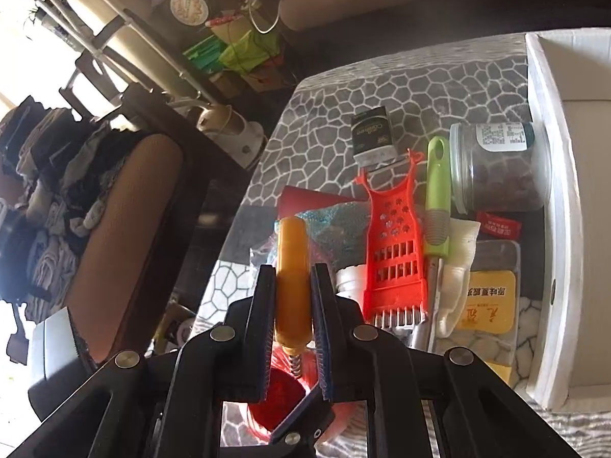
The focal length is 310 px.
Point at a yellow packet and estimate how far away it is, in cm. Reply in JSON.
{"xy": [487, 310], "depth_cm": 17.7}
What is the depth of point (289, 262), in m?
0.11
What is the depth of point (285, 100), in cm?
134.1
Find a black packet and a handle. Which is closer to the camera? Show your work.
Black packet: pixel (372, 134), depth: about 37.2 cm
Handle: pixel (293, 275), depth: about 11.1 cm
Compare the depths: 11.1 < 37.2
Answer: handle
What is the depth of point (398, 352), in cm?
6.5
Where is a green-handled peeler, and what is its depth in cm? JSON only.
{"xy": [438, 198], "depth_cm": 23.1}
